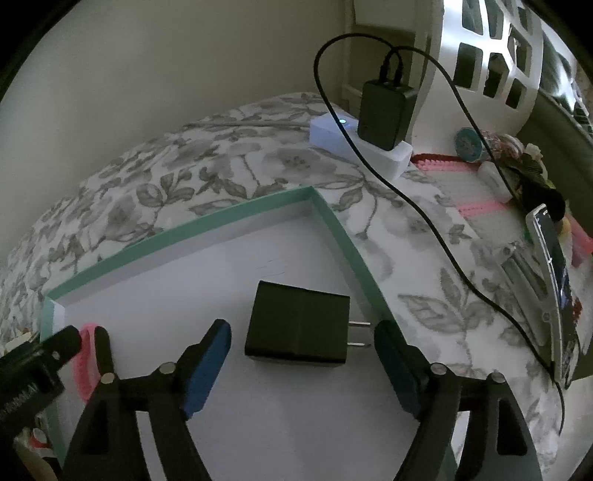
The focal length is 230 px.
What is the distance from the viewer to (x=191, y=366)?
0.231 ft

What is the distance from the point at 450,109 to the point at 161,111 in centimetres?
47.5

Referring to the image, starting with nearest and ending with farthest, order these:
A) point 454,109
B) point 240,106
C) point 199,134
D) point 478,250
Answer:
1. point 478,250
2. point 454,109
3. point 199,134
4. point 240,106

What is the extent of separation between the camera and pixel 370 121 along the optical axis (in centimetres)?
18.1

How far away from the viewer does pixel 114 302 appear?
0.147 meters

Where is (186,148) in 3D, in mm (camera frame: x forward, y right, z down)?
(262, -158, -156)

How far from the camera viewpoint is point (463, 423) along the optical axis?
0.096m

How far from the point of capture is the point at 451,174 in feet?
0.786

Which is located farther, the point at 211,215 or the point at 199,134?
the point at 199,134

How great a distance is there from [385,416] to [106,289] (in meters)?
0.242

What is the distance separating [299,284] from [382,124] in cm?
16.3

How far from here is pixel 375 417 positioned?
10.6 centimetres

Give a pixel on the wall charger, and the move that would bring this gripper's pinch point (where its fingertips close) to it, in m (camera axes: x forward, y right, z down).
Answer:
(299, 328), offset (-0.018, -0.002, -0.003)

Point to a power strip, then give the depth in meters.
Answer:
[386, 162], 0.199 meters

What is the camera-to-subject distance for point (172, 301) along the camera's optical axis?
14.8cm

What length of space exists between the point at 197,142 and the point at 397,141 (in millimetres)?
259

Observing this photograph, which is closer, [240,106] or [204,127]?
[204,127]

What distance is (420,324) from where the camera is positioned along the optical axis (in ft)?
0.449

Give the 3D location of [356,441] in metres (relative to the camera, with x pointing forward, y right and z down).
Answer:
(0.099, 0.033, 0.105)
